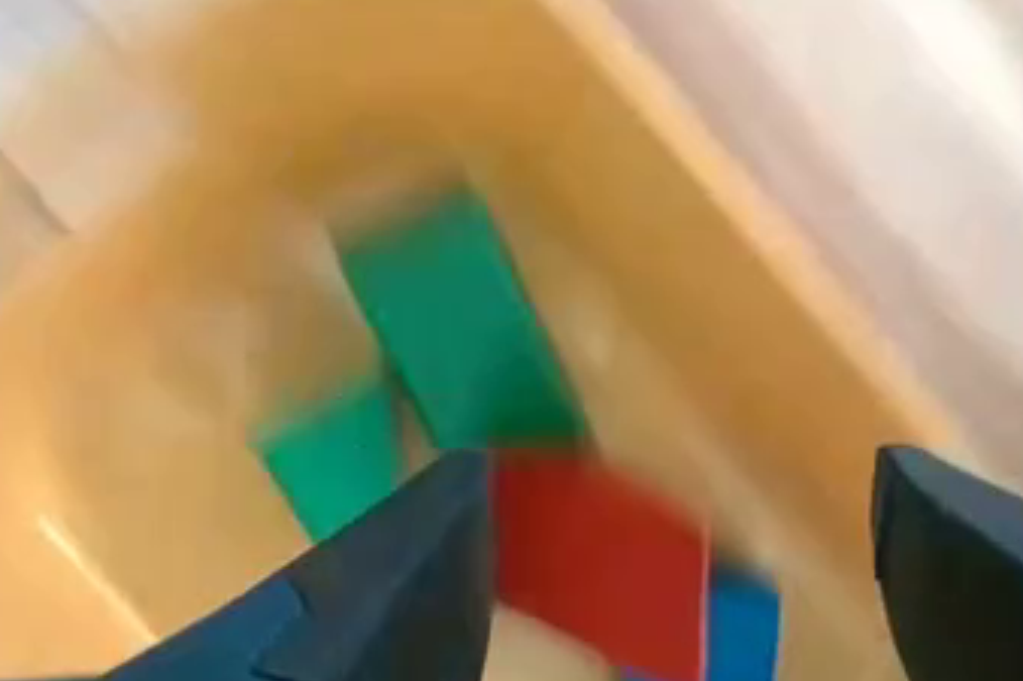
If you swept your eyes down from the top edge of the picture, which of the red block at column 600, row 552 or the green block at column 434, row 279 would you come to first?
The green block
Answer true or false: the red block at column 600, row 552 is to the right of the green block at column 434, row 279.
True
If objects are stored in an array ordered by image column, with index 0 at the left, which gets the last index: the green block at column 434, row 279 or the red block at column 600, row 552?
The red block
